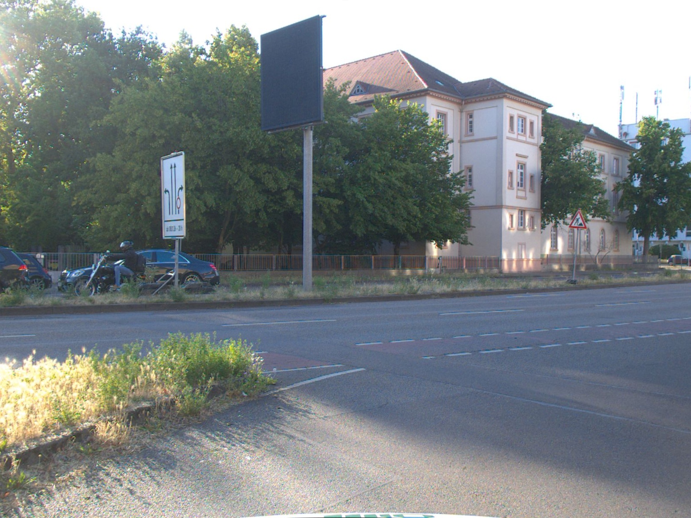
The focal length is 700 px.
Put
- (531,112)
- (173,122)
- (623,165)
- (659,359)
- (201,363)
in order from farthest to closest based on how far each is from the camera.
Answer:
(623,165) → (531,112) → (173,122) → (659,359) → (201,363)

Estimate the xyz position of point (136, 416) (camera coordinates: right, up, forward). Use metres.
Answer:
(-1.78, -1.28, 5.93)

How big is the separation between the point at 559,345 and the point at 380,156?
27534mm

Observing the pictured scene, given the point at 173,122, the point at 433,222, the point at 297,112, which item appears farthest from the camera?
the point at 433,222

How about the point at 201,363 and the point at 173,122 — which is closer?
the point at 201,363

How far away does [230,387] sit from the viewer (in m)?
7.41

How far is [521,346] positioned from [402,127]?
1304 inches

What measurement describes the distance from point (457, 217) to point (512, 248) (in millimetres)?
7121

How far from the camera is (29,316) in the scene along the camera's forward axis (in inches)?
572

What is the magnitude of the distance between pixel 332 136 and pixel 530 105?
73.5 feet

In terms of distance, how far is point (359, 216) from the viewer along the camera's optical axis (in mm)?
37328

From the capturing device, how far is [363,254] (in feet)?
164

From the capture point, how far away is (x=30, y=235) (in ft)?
126

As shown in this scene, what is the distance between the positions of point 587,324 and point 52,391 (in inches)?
459

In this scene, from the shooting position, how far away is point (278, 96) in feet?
65.1

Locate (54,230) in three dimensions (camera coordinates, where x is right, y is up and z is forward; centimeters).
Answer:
(-1629, 153, 3899)

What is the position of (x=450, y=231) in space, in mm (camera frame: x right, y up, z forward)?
(6726, 1673, 44528)

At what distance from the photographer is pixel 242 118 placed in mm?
35664

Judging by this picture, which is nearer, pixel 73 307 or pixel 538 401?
pixel 538 401

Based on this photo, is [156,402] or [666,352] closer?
[156,402]

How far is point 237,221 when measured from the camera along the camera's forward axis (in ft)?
124

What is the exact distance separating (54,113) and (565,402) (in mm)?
40496

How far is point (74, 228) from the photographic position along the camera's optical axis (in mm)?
40483
